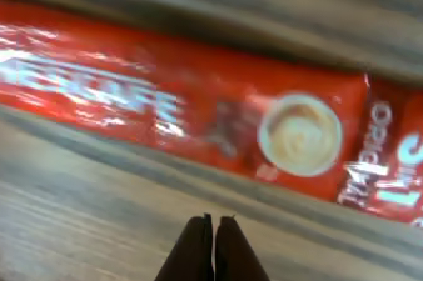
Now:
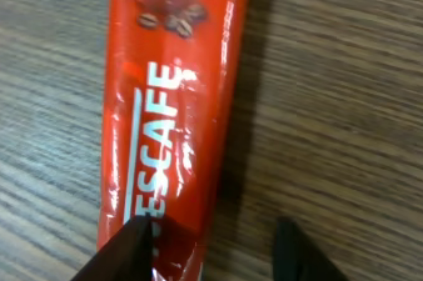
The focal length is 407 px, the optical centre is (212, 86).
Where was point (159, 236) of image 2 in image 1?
moved
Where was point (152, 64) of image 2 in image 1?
moved
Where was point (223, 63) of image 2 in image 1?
moved
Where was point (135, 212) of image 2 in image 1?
moved
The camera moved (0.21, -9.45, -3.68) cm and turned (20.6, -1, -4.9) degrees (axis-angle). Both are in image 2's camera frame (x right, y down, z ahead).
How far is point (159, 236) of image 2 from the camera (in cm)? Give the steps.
In image 1: it moved, so can't triangulate
Depth: about 9.0 cm
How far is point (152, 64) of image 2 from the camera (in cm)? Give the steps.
In image 1: it moved, so can't triangulate
Depth: about 8.5 cm
